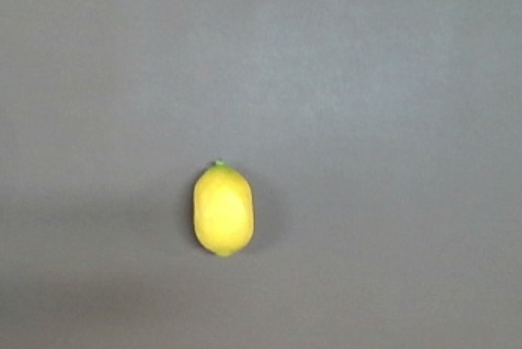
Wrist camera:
I'm curious how wide the lemon is. Answer in m.
0.056 m
Can you estimate how long the lemon is? Answer in m.
0.089 m
